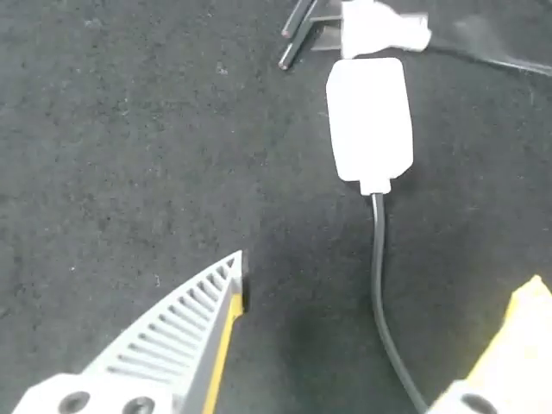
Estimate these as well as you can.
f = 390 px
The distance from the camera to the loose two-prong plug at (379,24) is 187 mm.
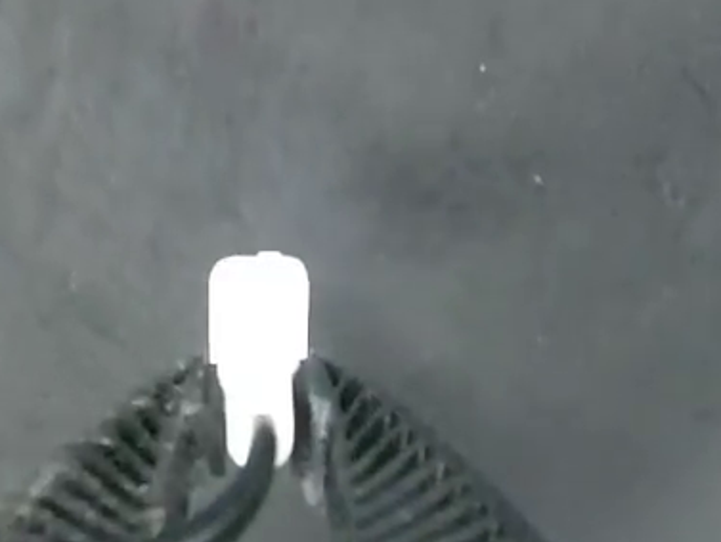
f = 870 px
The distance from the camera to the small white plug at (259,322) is 130 mm.
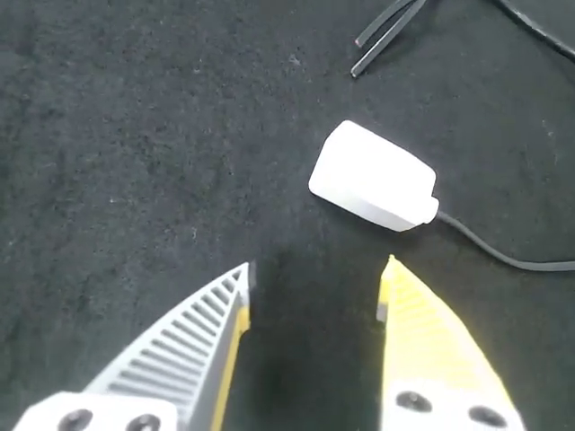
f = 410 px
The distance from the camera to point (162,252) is 158 mm.
